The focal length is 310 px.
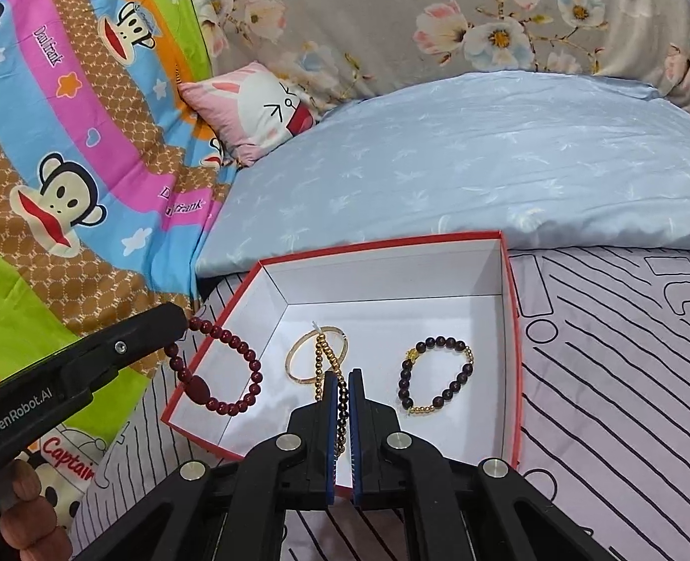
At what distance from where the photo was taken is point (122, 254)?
43.0 cm

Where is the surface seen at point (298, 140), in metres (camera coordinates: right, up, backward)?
(-0.131, 0.403, -0.816)

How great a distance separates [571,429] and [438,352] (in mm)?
117

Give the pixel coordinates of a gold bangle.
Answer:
(298, 363)

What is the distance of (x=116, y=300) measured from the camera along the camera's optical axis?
0.38m

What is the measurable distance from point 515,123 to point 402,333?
47.0cm

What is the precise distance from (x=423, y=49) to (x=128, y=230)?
93.3cm

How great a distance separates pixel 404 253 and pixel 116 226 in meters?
0.52

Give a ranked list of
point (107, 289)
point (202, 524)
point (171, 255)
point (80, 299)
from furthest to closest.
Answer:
1. point (171, 255)
2. point (107, 289)
3. point (80, 299)
4. point (202, 524)

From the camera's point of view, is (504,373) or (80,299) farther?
(80,299)

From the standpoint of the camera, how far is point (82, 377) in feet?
0.23

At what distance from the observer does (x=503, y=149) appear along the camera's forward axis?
0.38m

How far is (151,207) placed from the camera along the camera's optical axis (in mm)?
505

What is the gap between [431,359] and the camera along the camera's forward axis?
221 millimetres

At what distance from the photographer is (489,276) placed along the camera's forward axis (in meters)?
0.23

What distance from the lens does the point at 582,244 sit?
232 mm

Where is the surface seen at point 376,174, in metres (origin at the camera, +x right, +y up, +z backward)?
(0.046, 0.156, -0.433)

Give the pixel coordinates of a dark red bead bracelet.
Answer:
[237, 369]
